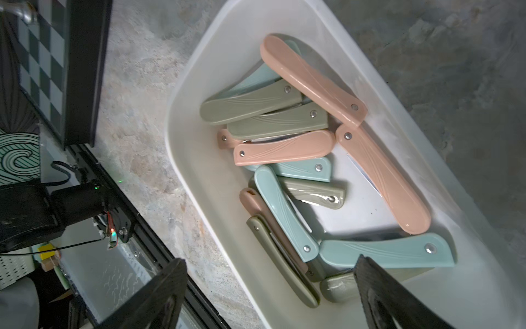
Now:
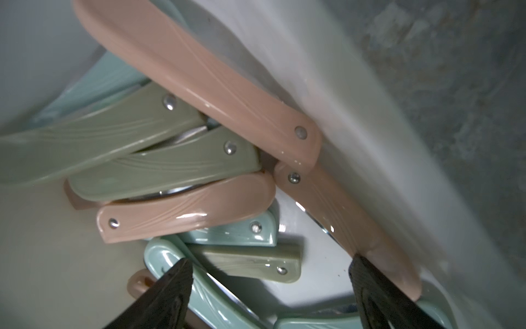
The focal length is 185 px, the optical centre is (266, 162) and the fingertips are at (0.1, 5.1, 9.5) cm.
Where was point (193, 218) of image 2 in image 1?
[284, 154]
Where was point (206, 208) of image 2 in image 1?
[294, 149]
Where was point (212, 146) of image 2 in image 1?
[304, 112]
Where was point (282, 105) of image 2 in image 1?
[345, 93]
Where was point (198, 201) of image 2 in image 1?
[290, 144]
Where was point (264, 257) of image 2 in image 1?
[321, 188]
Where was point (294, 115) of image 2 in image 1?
[351, 98]
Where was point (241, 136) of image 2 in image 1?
[321, 107]
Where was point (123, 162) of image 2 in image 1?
[256, 118]
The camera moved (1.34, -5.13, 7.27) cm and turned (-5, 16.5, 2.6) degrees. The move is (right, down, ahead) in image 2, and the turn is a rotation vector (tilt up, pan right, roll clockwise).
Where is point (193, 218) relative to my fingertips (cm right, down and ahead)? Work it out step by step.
In image 1: (284, 154)
Lens distortion: small
With the camera's turn undone = (284, 154) rotated by (5, -16.5, -2.6) degrees = (229, 138)
Parallax in y = 138 - 218 = -80 px
Pixels from centre = 138 - 162 = -24 px
Depth = (focal length * move down - pixels from centre * move ahead) / parallax = (185 * (-5.13) - (-24) * 7.27) / (-80) = (-949.05 - (-174.48)) / (-80) = -774.57 / (-80) = 9.7 cm
Right of the camera: about -3.9 cm
Down from the camera: about 2.7 cm
Offset = (right, down, depth) - fingertips = (-3.9, 2.7, 9.7) - (0.1, 5.1, 9.5) = (-4.0, -2.4, 0.2) cm
If I closed now, would that point be between the fingertips? no
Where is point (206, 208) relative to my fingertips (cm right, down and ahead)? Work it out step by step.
In image 1: (294, 149)
Lens distortion: small
With the camera's turn undone = (294, 149) rotated by (5, -16.5, -2.6) degrees = (239, 133)
Parallax in y = 133 - 208 = -75 px
Pixels from centre = 133 - 162 = -29 px
Depth = (focal length * move down - pixels from centre * move ahead) / parallax = (185 * (-5.13) - (-29) * 7.27) / (-75) = (-949.05 - (-210.83)) / (-75) = -738.22 / (-75) = 9.8 cm
Right of the camera = (x - centre x) * depth / focal length = (206 - 266) * 9.8 / 185 = -3.2 cm
Down from the camera = (y - centre y) * depth / focal length = (208 - 162) * 9.8 / 185 = 2.4 cm
Offset = (right, down, depth) - fingertips = (-3.2, 2.4, 9.8) - (0.1, 5.1, 9.5) = (-3.3, -2.7, 0.3) cm
If I closed now, would that point be between the fingertips? no
